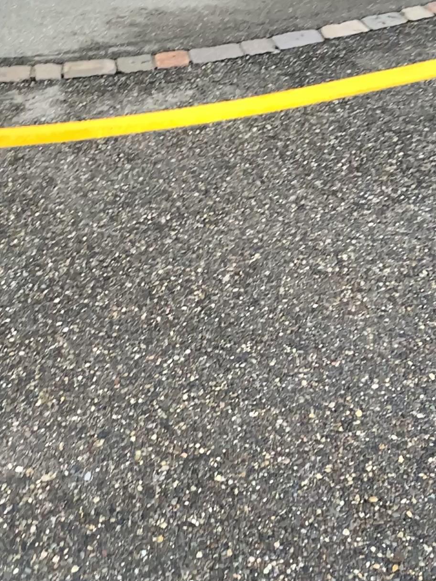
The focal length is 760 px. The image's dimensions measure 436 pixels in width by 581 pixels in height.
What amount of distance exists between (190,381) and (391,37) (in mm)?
2469

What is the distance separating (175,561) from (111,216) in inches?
51.9

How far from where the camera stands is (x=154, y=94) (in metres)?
3.33

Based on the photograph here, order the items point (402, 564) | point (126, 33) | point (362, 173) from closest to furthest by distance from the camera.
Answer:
point (402, 564) < point (362, 173) < point (126, 33)

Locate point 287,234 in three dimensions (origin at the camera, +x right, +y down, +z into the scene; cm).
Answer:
(23, -18, 247)

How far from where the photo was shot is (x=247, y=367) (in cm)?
202

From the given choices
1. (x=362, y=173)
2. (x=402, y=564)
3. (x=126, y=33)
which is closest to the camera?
(x=402, y=564)

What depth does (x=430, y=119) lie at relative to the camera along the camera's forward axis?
3056 mm

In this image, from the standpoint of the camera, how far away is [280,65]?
11.6 ft

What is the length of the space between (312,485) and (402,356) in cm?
49

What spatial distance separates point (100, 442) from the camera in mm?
1852

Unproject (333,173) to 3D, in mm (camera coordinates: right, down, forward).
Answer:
(424, -428, 2759)

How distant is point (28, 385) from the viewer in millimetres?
2015

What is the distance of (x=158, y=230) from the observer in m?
2.52

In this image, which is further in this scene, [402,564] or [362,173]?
[362,173]

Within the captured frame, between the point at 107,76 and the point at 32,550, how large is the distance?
2.41 metres

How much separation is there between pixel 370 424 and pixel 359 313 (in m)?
0.41

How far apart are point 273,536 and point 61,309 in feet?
3.16

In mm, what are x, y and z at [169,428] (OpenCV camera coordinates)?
(-120, 336, 1875)

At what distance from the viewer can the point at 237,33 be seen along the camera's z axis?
12.6 ft

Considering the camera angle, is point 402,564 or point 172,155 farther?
point 172,155

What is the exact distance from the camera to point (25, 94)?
3.39 m
